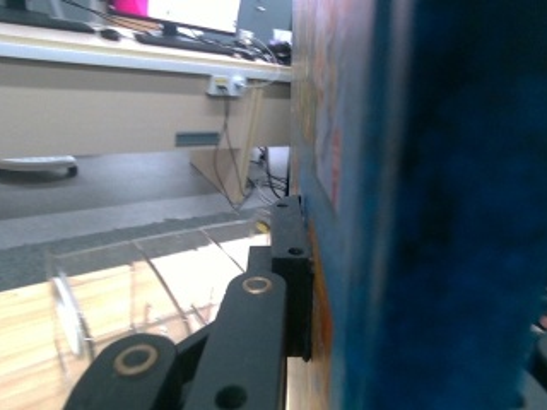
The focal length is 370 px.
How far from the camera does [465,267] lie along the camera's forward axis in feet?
0.140

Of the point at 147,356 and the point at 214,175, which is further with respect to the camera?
the point at 214,175

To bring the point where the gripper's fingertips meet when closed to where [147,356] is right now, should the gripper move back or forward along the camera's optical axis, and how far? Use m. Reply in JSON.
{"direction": "back", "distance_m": 0.049}

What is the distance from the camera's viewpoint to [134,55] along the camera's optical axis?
1.337 metres

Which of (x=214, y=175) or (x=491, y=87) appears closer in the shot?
(x=491, y=87)

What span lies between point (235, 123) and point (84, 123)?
0.641 meters

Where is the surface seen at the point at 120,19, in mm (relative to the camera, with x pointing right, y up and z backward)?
(-665, 807, -1600)

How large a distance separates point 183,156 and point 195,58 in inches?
38.67

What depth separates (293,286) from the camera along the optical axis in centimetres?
9.2

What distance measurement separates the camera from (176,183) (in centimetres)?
204.3

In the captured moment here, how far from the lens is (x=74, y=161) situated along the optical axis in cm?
186.2

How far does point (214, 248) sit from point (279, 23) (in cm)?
183.7

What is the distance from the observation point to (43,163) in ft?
5.682

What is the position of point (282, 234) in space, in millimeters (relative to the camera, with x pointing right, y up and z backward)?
(3, -8, -103)

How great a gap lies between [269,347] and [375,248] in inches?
1.17

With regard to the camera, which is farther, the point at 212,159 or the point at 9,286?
the point at 212,159

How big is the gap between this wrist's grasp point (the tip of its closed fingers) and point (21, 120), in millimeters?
1465

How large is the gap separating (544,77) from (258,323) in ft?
0.186

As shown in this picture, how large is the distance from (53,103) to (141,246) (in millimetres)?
1153

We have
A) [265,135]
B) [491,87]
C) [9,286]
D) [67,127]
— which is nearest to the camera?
[491,87]

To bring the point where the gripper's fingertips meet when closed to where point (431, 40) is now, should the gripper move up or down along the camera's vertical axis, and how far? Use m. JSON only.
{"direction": "up", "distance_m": 0.023}

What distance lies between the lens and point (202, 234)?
0.425 metres

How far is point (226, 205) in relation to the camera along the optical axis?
1944mm

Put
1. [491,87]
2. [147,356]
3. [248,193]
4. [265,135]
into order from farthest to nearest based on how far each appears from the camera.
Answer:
[248,193], [265,135], [147,356], [491,87]

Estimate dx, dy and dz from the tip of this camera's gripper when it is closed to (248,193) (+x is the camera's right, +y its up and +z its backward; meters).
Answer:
(-0.152, 0.070, -1.999)

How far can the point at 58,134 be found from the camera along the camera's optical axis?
1.343 metres

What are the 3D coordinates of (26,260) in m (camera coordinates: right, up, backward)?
(-0.873, -0.196, -1.304)
